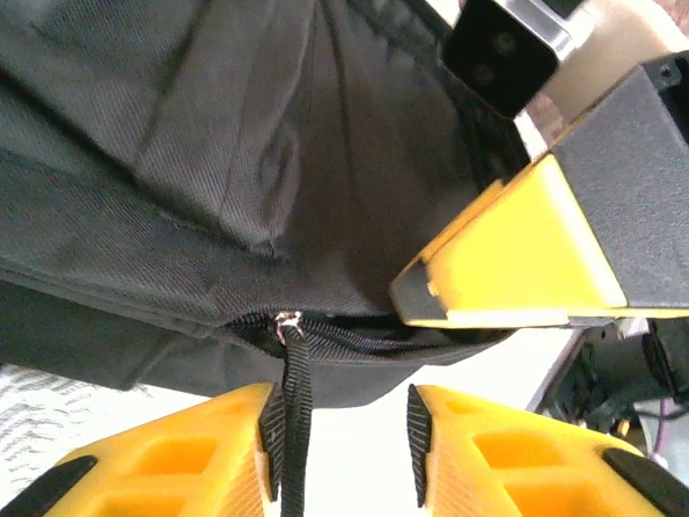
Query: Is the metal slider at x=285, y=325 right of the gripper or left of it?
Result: Left
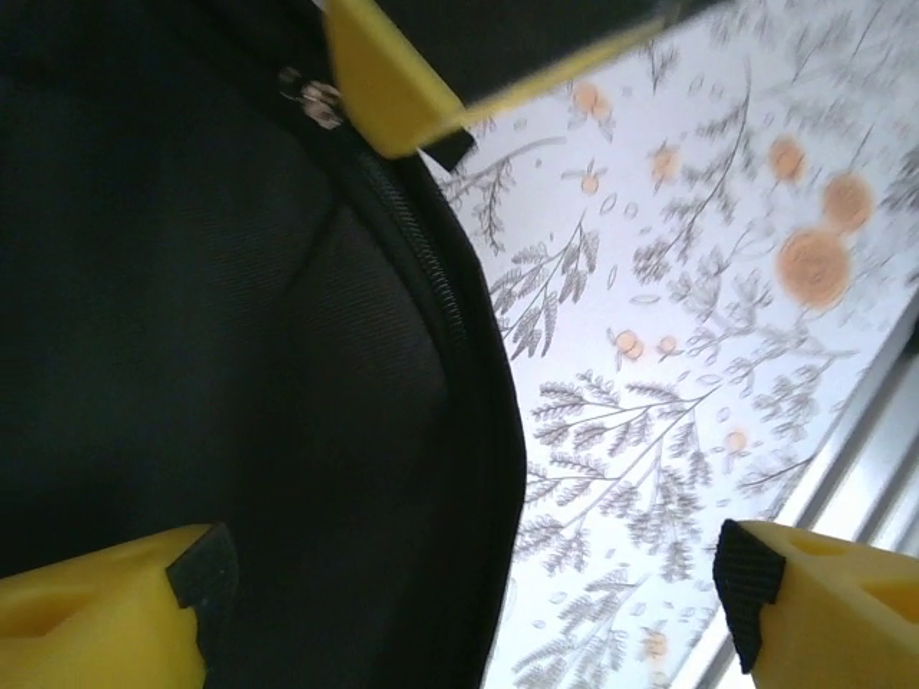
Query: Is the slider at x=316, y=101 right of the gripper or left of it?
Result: Left
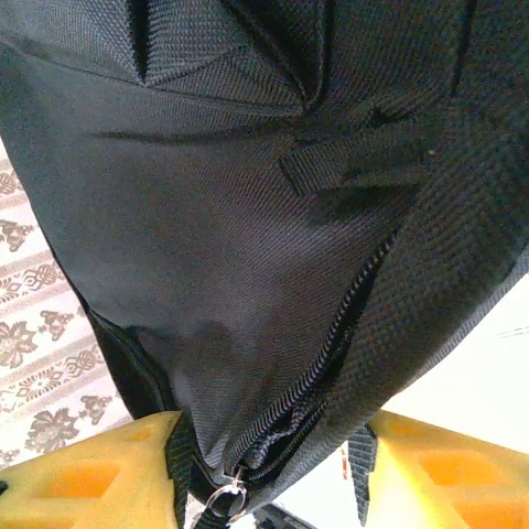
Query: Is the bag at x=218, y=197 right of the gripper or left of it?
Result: Left
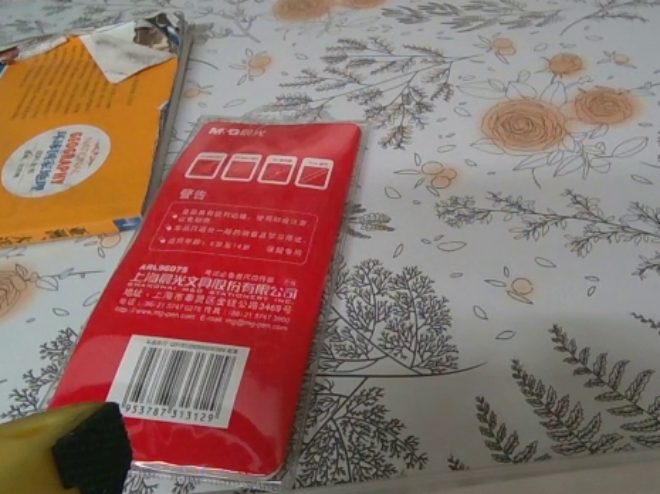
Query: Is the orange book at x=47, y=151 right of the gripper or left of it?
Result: Left
